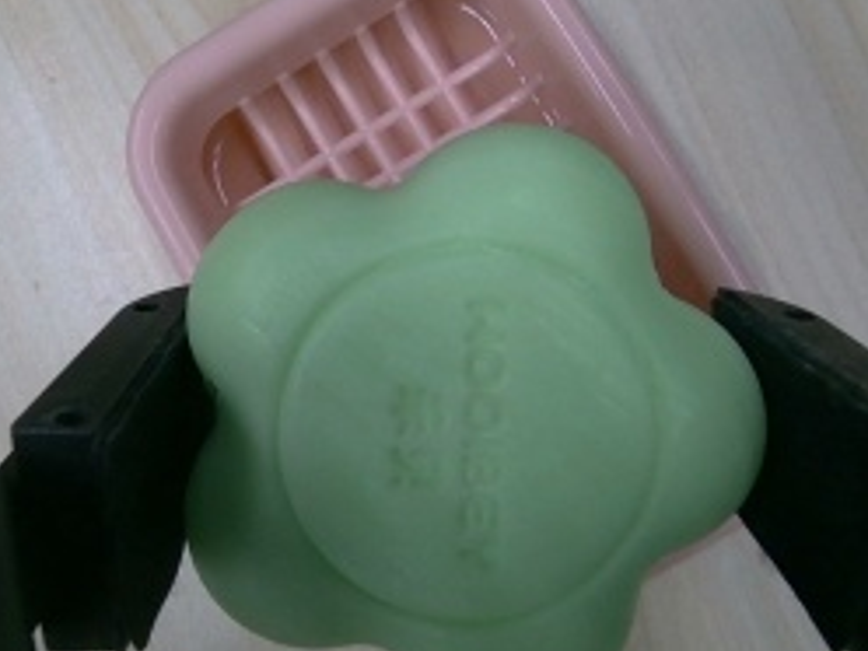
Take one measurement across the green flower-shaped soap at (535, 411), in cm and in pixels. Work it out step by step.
Real size: about 5.3 cm
Edges: (222, 411), (761, 411)
Size in the image = 761 - 222 = 539 px
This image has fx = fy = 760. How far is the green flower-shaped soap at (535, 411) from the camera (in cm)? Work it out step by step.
Distance from the camera = focal length * real size / size in the image = 760 * 5.3 / 539 = 7.5 cm
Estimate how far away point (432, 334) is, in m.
0.068
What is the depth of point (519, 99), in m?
0.142
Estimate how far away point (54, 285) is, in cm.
17.0
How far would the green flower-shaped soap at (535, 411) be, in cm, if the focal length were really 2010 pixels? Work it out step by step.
Distance from the camera = focal length * real size / size in the image = 2010 * 5.3 / 539 = 19.8 cm
